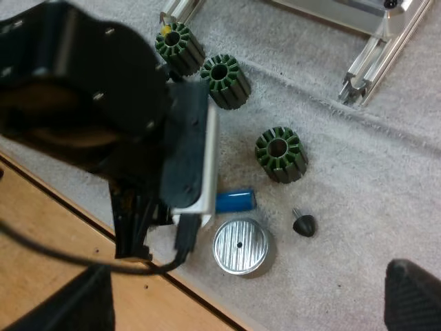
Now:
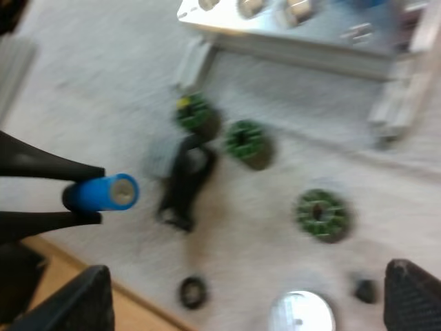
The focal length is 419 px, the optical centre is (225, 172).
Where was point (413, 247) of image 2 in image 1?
[356, 194]
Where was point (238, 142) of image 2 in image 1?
[213, 76]
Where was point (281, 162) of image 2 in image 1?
[252, 103]
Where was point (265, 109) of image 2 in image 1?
[246, 50]
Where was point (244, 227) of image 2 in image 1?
hidden
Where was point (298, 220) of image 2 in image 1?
[256, 152]
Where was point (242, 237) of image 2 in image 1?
hidden
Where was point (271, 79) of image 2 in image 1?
[257, 22]
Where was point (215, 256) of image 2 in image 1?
hidden
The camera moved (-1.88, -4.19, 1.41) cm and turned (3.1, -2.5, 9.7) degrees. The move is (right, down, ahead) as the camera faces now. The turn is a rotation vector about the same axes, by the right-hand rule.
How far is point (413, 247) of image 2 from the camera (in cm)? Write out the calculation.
In image 1: (356, 194)
Lens distortion: small
With the camera's turn undone = (356, 194) rotated by (-3.1, 2.5, -9.7) degrees = (381, 193)
Parallax in y = 193 − 247 = -54 px
Pixels from centre = 193 − 172 = 21 px
Depth = (focal length × move down − pixels from centre × move ahead) ÷ parallax = (419 × (-4.19) − 21 × 1.41) ÷ (-54) = (-1755.61 − 29.61) ÷ (-54) = -1785.22 ÷ (-54) = 33.1 cm
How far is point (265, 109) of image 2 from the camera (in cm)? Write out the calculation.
In image 1: (246, 50)
Lens distortion: small
With the camera's turn undone = (246, 50) rotated by (-3.1, 2.5, -9.7) degrees = (245, 71)
Parallax in y = 71 − 109 = -38 px
Pixels from centre = 71 − 172 = -101 px
Depth = (focal length × move down − pixels from centre × move ahead) ÷ parallax = (419 × (-4.19) − (-101) × 1.41) ÷ (-38) = (-1755.61 − (-142.41)) ÷ (-38) = -1613.2 ÷ (-38) = 42.5 cm
